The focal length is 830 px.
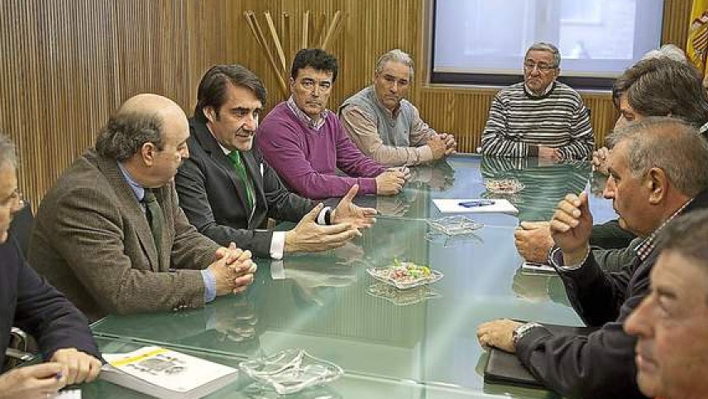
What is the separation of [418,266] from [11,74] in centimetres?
253

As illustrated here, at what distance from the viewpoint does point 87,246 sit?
2420 mm

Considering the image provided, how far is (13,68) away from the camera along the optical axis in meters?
4.17

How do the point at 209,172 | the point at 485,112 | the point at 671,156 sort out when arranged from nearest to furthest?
the point at 671,156
the point at 209,172
the point at 485,112

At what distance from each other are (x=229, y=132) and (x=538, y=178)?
1.93 m

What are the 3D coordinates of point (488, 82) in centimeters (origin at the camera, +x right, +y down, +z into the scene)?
(108, -95, 674)

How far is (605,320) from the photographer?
245cm

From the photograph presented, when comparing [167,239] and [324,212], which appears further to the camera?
[324,212]

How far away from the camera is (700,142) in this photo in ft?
7.10

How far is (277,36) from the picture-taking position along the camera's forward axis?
6.65 meters

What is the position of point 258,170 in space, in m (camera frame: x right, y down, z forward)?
(-0.43, -0.13, 3.70)

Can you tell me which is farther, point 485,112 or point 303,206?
point 485,112

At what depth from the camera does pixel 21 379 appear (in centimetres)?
169

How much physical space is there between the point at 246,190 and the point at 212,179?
0.67ft

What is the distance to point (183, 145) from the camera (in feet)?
8.83

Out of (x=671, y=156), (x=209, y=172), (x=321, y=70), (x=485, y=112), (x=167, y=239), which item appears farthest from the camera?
(x=485, y=112)

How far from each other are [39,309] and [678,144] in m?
1.71

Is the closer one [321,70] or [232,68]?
[232,68]

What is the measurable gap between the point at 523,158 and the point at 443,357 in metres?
3.25

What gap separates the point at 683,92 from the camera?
3.24m

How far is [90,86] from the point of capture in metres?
4.88

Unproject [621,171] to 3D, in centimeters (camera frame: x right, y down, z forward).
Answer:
(70, -7, 221)

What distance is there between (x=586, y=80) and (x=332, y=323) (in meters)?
4.71
